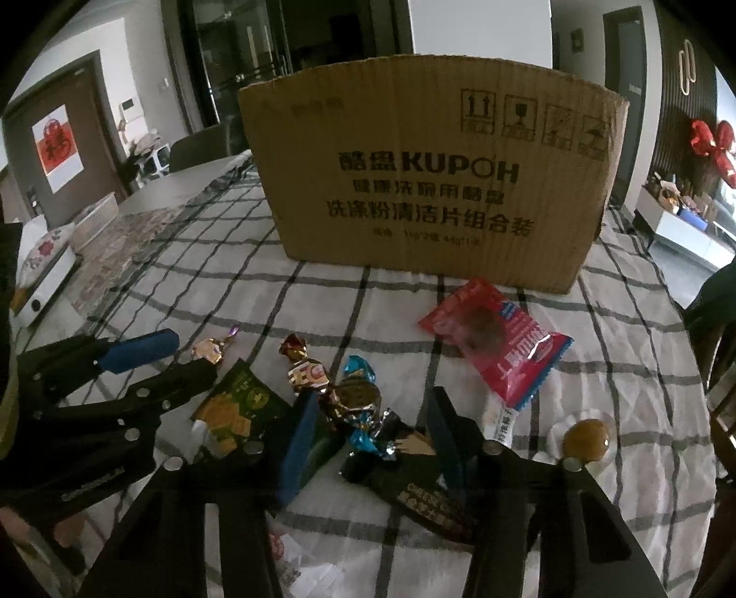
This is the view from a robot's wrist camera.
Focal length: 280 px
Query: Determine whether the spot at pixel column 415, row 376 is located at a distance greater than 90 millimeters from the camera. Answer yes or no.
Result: yes
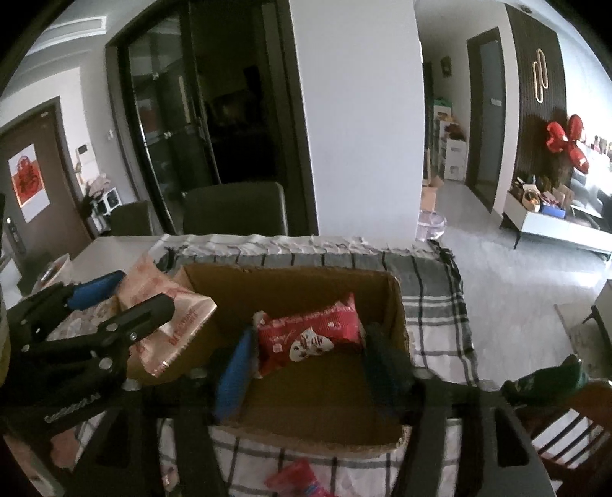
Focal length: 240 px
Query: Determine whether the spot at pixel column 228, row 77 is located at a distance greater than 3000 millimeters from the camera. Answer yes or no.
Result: no
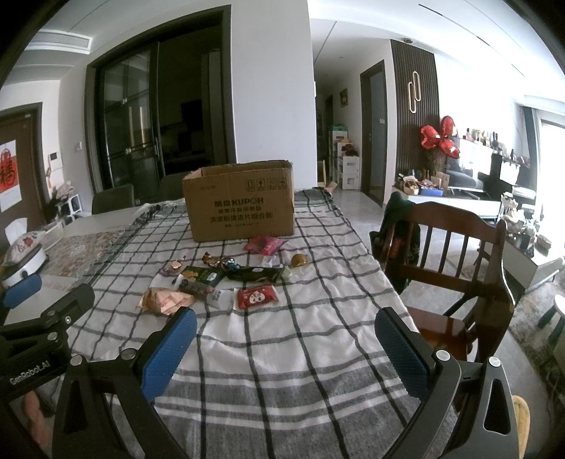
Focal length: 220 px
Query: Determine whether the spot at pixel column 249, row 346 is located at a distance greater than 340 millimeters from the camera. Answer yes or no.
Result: no
